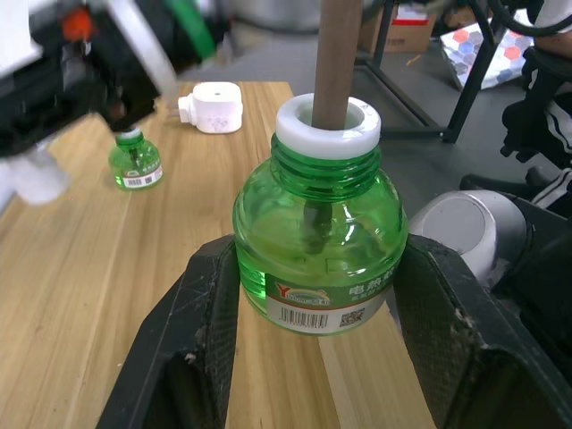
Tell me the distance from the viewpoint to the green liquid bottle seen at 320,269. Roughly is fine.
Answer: Maybe 8 centimetres.
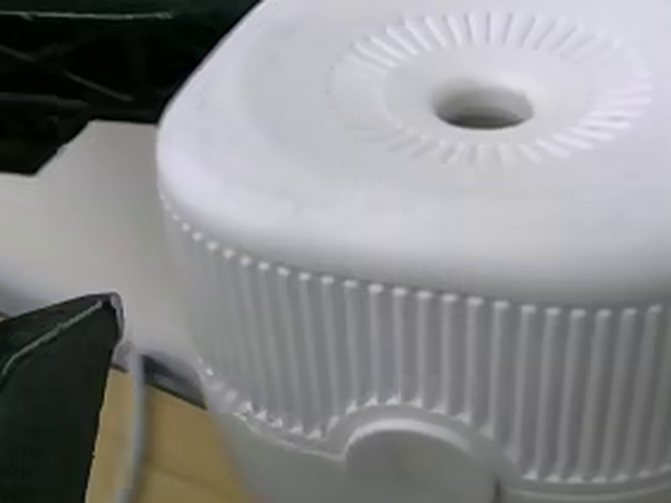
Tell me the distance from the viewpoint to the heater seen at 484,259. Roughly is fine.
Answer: Maybe 7 centimetres.
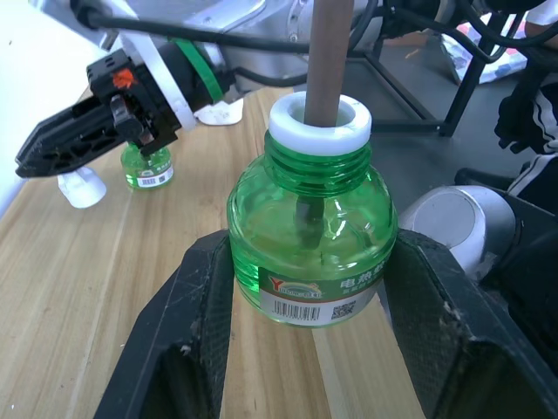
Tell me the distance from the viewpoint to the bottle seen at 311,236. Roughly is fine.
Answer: Maybe 8 centimetres.
